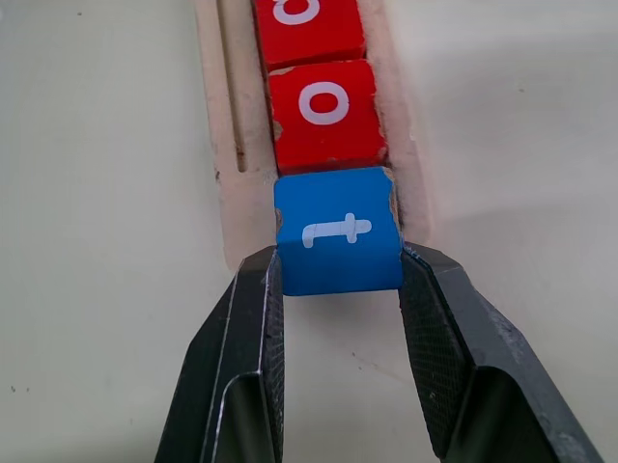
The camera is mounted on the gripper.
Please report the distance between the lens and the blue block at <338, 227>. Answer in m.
0.093 metres

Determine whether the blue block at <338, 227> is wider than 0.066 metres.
no

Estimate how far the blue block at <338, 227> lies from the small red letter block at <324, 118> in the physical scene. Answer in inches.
1.4 inches

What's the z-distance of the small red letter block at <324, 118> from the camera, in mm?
109 millimetres

